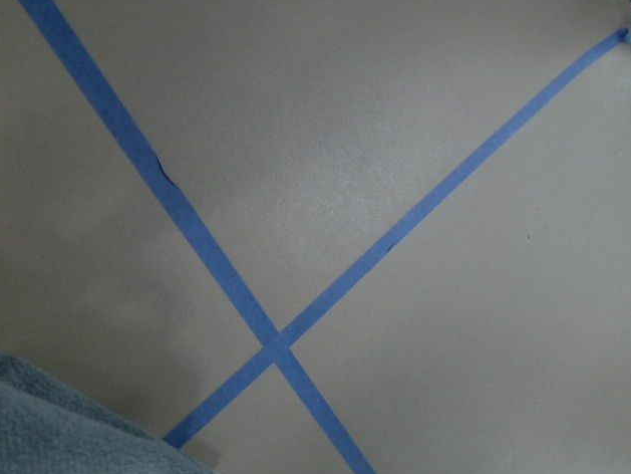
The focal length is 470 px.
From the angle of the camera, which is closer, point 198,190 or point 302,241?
point 198,190

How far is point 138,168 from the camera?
0.615 feet

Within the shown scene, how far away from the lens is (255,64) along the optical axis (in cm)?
20.9

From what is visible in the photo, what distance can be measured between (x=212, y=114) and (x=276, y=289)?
0.279ft

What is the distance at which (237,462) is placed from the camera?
22.1 cm

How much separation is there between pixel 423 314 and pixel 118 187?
180 mm

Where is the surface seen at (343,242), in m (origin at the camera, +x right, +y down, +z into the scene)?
(0.015, 0.003, 0.241)

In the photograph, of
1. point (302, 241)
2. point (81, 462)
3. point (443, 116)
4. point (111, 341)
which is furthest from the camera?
point (443, 116)

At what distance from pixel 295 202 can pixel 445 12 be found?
0.144m

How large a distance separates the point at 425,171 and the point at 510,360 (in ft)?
0.497

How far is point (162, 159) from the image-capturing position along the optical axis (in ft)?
0.629

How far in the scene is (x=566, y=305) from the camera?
13.73 inches

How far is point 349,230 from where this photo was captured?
0.242m

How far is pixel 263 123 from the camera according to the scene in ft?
0.699

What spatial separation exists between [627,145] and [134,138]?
1.238 ft

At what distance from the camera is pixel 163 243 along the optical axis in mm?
195

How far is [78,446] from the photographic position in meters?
0.158

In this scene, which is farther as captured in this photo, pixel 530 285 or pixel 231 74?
pixel 530 285

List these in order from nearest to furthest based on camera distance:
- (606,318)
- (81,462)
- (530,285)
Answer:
(81,462)
(530,285)
(606,318)

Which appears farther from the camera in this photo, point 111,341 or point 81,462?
point 111,341

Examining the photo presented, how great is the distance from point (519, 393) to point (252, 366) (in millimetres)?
211

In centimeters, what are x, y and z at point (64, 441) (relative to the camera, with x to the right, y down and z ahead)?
(-8.4, 6.9, 15.6)

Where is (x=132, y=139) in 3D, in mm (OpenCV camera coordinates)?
(-72, -39, 185)
